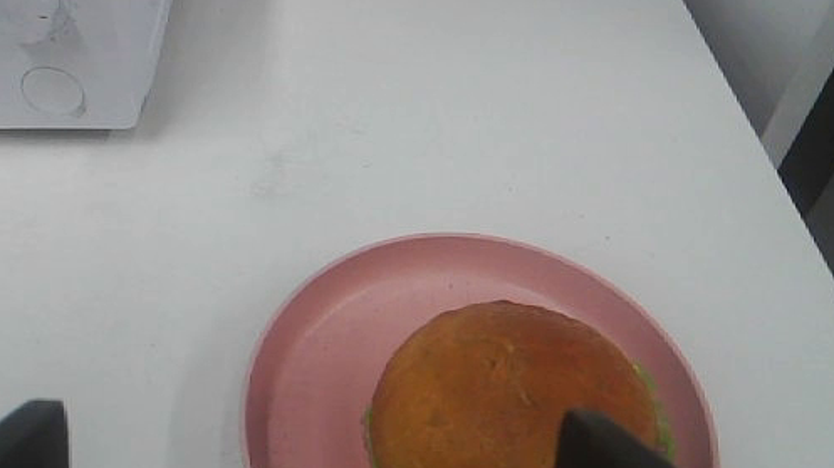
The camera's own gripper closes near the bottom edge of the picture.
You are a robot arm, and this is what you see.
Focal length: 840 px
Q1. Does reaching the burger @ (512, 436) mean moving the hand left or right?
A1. right

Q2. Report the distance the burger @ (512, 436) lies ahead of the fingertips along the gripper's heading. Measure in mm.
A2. ~141 millimetres

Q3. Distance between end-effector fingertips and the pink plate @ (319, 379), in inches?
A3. ~11.3 inches

